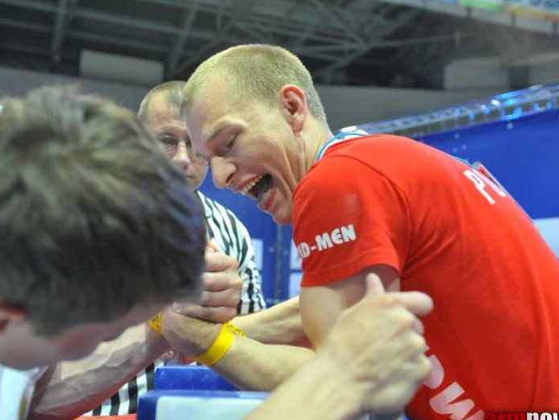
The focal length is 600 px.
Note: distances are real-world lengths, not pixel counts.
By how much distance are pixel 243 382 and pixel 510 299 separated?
536 mm

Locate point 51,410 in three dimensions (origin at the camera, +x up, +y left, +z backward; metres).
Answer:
(-0.38, 0.43, -1.15)

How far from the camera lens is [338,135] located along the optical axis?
140 centimetres

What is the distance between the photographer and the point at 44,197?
0.61 m

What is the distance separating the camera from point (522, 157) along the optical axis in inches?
135

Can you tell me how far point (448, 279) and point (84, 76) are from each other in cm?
1073

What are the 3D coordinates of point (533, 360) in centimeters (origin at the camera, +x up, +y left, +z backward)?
(-28, -47, -110)

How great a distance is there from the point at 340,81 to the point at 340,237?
1150 centimetres

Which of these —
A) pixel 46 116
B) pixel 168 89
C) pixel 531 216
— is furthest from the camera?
pixel 531 216

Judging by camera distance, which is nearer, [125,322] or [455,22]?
[125,322]

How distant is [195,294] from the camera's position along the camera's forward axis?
76cm

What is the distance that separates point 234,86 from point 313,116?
227 mm

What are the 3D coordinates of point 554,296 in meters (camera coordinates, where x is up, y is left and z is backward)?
(-0.17, -0.53, -1.15)

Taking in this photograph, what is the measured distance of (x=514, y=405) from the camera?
43.2 inches

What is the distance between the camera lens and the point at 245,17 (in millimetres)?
9539

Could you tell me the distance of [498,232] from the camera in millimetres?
1148

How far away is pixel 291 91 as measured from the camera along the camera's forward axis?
5.11 feet

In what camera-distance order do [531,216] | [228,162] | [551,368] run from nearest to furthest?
[551,368] < [228,162] < [531,216]

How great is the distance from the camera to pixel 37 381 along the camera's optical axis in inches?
44.2

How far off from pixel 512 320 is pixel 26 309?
831 mm

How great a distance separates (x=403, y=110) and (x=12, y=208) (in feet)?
35.6

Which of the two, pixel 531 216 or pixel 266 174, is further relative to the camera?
pixel 531 216

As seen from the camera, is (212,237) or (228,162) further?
(212,237)
